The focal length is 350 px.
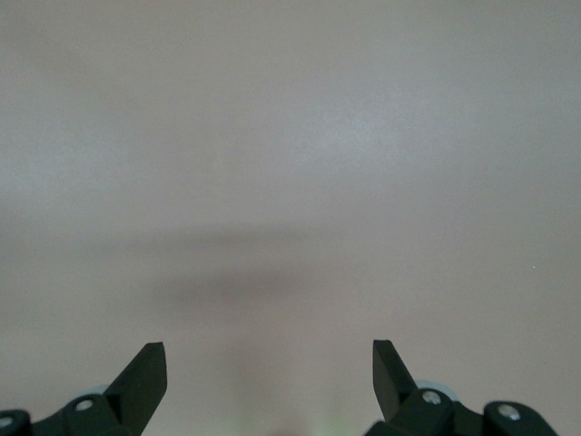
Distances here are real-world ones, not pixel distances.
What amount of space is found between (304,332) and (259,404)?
179mm

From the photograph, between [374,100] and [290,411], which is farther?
[290,411]

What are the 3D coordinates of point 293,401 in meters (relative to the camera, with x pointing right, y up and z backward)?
(0.002, -0.361, -0.695)

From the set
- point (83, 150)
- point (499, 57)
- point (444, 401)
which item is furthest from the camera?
point (83, 150)

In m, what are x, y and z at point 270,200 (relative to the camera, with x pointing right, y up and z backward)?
(-0.042, 0.035, -0.645)

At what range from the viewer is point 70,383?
714 millimetres

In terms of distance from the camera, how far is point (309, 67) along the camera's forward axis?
2.006 ft

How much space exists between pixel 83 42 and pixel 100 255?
392mm

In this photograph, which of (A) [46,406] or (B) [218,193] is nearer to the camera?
(B) [218,193]

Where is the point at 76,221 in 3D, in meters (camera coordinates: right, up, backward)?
(-0.415, -0.003, -0.669)

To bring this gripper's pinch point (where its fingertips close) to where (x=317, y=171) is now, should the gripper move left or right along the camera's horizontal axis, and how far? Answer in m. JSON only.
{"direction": "right", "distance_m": 0.055}

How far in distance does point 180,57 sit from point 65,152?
0.279 metres

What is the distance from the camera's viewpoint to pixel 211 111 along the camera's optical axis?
2.066 feet

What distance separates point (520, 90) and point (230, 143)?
0.514m

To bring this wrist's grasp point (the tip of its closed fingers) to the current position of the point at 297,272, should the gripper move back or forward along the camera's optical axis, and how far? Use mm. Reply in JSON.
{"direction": "forward", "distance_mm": 496}

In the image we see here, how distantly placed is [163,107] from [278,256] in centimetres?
34.2

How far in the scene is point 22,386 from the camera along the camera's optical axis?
72.1cm

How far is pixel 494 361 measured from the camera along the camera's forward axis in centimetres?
66.3

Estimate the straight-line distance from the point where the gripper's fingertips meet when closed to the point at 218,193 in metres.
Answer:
0.512

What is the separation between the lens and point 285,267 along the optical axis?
66.0 cm

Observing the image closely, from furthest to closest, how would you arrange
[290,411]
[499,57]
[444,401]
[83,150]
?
[290,411], [83,150], [499,57], [444,401]

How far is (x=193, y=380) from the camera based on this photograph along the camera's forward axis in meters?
0.699

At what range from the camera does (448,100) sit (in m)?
0.607

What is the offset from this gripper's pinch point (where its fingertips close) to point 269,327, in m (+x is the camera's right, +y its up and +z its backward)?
(-0.035, -0.149, -0.513)

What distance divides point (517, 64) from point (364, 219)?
369 millimetres

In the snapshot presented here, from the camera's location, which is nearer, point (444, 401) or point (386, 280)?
point (444, 401)

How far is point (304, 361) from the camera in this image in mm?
682
